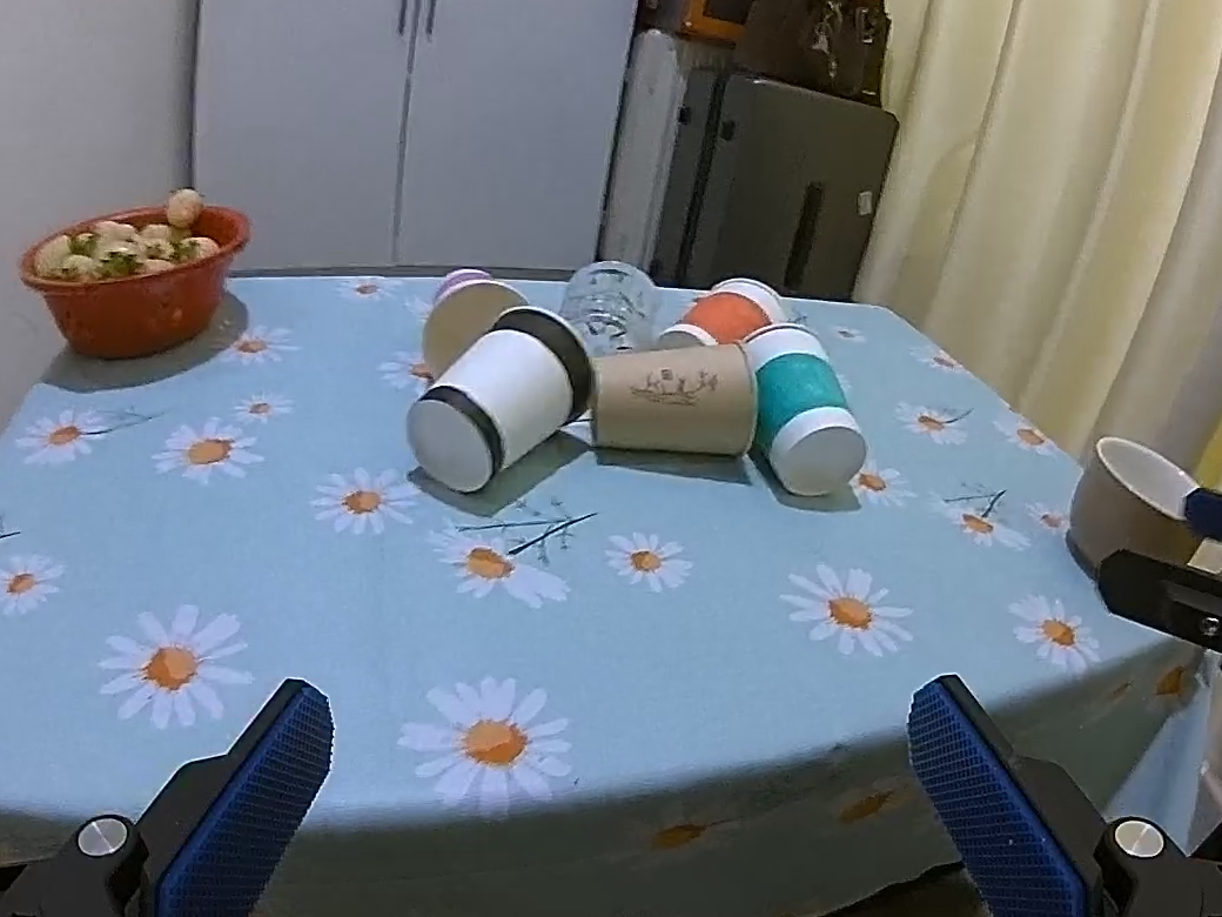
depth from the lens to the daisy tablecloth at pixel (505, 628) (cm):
29.7
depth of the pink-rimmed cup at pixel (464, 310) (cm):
42.2
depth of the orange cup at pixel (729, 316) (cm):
48.2
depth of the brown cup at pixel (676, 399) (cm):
39.7
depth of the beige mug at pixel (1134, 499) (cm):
36.0
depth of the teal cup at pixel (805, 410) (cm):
39.9
